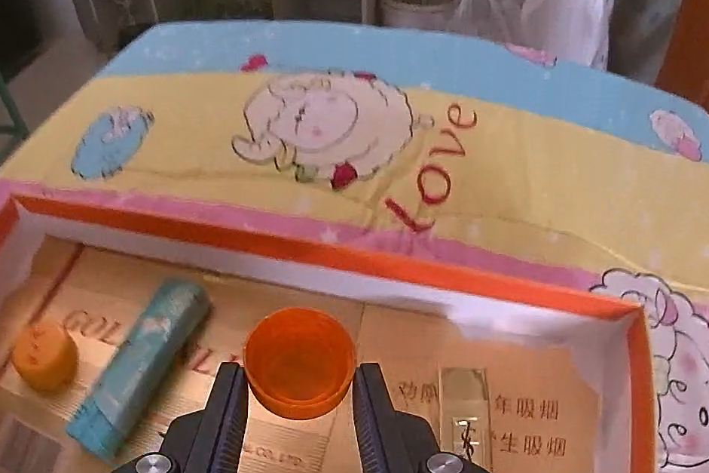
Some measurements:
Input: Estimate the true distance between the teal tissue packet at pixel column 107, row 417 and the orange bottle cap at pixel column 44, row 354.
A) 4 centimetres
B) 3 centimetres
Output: A) 4 centimetres
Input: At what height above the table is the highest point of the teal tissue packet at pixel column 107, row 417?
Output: 2 centimetres.
